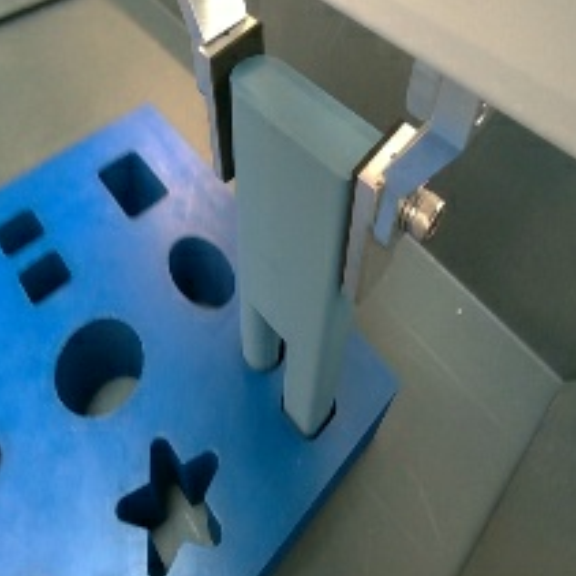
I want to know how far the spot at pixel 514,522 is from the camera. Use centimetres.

23.5 centimetres

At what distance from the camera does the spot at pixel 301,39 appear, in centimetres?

36.6 centimetres

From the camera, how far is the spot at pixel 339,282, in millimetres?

136 millimetres

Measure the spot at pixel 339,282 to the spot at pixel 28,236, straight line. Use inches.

8.7 inches

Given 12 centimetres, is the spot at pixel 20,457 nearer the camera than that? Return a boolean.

false

